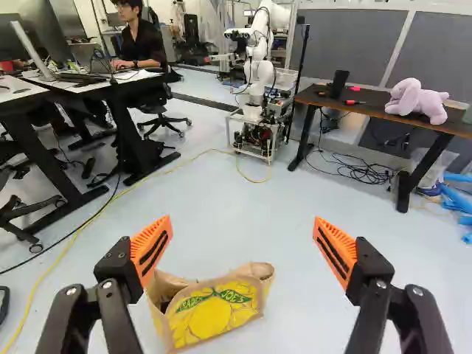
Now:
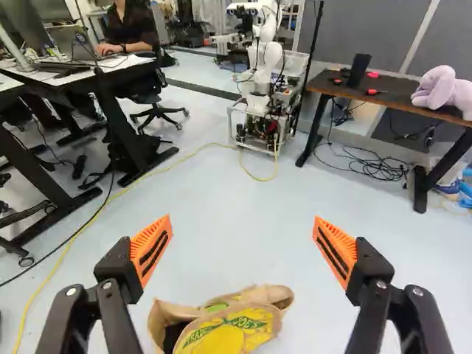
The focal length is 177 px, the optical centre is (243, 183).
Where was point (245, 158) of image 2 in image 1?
[241, 163]
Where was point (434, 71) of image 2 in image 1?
[402, 83]
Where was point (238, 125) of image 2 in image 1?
[235, 133]
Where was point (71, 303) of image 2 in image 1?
on the gripper
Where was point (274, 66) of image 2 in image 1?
[266, 80]
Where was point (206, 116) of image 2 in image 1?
[206, 125]
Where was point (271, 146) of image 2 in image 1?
[264, 152]
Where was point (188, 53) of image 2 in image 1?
[193, 70]
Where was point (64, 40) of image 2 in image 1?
[82, 56]
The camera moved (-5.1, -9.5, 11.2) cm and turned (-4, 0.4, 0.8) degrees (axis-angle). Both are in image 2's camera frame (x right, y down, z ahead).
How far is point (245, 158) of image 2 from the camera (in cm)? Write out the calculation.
Match in image 1: (241, 163)
Lens distortion: small
Without the rotation = (241, 163) rotated by (4, -0.4, -0.8) degrees = (239, 150)
Disparity in y = 150 - 158 = -8 px, too small to triangulate
Estimated depth: about 160.1 cm
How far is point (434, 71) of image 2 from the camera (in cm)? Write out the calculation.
Match in image 1: (402, 83)
Lens distortion: too large to triangulate
Estimated depth: about 80.2 cm
